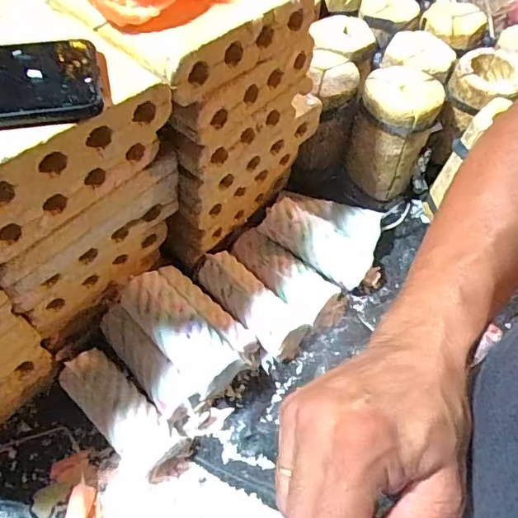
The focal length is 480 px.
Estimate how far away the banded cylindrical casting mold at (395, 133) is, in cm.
62.1
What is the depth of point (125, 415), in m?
0.466
